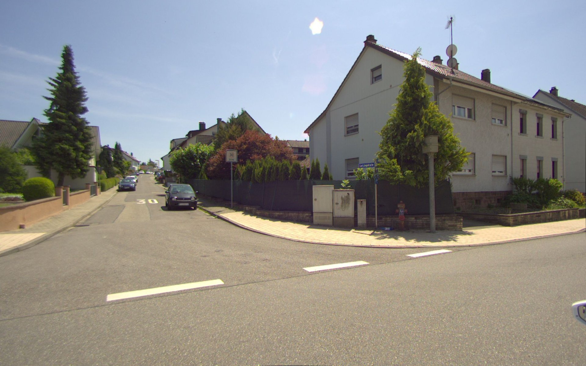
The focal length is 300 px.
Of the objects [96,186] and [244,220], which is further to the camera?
[96,186]

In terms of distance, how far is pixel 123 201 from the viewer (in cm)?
2096

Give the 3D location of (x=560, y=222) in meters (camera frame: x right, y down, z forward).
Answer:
(11.83, 1.61, 13.39)

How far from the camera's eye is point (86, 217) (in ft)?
43.4

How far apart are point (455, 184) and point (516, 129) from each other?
8.38 metres

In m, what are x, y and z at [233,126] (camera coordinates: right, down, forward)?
(-4.91, -4.50, 23.89)

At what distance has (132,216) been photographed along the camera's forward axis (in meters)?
13.4

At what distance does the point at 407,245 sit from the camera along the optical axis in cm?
819

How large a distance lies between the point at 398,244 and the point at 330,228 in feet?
8.86

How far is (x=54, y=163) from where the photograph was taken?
25.2 m

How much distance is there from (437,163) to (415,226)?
2.78m

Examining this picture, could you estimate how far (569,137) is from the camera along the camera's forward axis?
101 feet

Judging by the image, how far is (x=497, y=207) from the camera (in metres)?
16.4

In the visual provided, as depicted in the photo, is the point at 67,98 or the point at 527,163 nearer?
the point at 527,163

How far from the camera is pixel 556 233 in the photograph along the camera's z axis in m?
10.9

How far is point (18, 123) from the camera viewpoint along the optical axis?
1855 inches

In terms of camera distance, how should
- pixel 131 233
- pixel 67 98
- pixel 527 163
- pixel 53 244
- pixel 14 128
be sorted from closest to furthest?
pixel 53 244, pixel 131 233, pixel 527 163, pixel 67 98, pixel 14 128

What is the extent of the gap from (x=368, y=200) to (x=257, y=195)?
5412 mm

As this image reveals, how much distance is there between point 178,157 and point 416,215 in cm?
2564

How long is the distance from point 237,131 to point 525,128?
20.8 metres

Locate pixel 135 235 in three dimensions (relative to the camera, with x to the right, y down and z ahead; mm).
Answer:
(-4482, 1375, 8461)

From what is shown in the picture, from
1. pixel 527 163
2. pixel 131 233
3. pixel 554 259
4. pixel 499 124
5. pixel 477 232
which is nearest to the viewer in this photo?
pixel 554 259

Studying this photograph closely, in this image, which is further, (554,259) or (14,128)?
(14,128)
